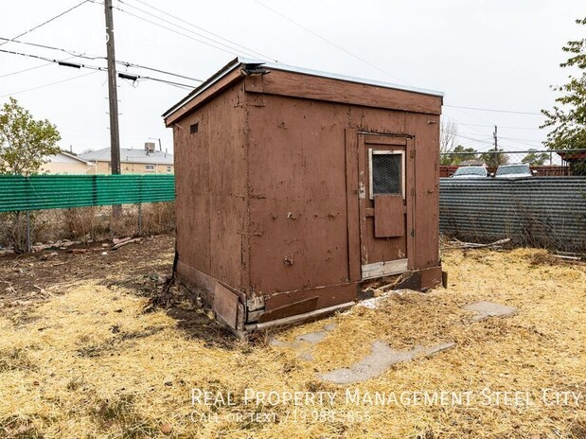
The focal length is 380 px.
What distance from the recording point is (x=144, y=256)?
29.6 feet

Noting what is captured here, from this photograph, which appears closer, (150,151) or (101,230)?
(101,230)

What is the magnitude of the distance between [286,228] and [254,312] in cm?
98

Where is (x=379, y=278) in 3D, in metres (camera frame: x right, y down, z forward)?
(1.14, 0.78, 5.06)

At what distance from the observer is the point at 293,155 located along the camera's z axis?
4.32m

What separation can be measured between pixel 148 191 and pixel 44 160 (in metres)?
2.72

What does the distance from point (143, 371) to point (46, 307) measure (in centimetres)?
282

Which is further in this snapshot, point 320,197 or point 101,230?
point 101,230

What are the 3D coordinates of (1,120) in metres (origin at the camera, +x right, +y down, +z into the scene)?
(-6.92, -2.35, 9.09)

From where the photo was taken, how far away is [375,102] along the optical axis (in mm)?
4842

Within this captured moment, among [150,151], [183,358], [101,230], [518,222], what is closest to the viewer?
[183,358]

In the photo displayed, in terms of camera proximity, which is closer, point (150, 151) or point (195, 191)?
point (195, 191)

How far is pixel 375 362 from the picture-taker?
346 cm

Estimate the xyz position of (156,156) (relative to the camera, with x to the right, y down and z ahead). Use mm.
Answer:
(-16528, -7644, 46426)

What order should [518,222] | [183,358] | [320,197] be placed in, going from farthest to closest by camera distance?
[518,222] → [320,197] → [183,358]

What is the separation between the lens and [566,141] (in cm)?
1009

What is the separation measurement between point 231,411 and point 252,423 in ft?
0.75

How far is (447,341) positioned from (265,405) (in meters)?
2.01

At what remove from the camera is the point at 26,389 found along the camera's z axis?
3.14 metres

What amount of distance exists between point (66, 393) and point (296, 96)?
3538mm

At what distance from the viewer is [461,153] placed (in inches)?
289

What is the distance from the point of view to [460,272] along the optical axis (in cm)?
683

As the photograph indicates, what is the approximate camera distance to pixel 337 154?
4624 millimetres
